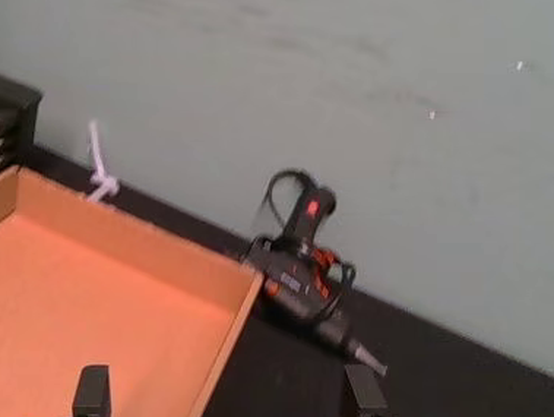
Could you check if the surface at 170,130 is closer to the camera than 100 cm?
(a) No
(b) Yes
b
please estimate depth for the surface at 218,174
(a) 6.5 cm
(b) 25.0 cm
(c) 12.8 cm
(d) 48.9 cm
d
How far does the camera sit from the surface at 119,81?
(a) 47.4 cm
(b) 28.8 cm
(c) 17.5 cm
a
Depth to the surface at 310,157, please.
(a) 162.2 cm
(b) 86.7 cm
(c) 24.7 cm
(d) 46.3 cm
d
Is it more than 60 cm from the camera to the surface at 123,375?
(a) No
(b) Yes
a
